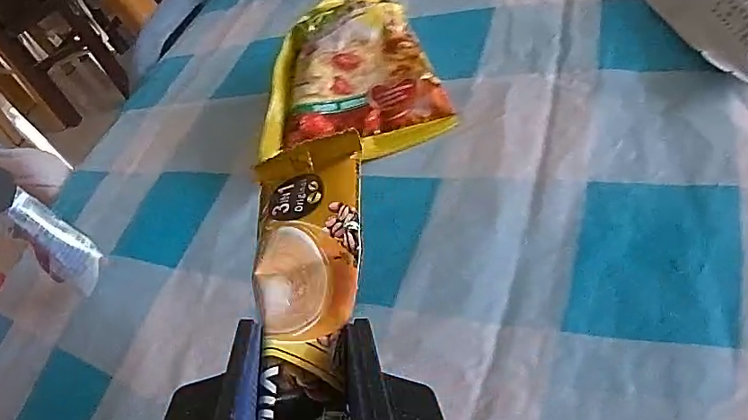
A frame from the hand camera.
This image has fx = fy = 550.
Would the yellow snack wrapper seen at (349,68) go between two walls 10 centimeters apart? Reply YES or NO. YES
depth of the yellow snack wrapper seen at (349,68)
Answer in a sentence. In camera coordinates, the yellow snack wrapper seen at (349,68) has a depth of 23.7 centimeters.
